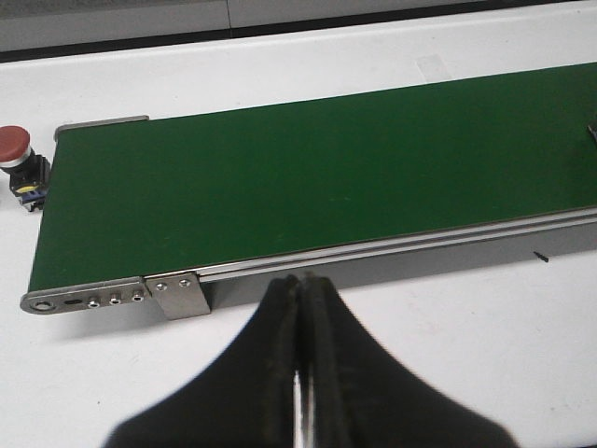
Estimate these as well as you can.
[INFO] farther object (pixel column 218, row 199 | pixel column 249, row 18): pixel column 249, row 18
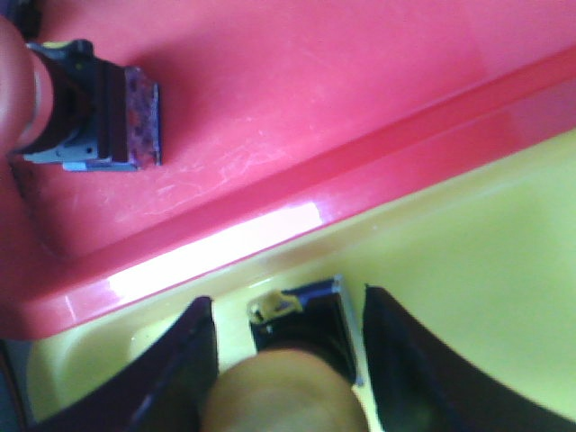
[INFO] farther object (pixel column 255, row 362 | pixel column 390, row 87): pixel column 390, row 87
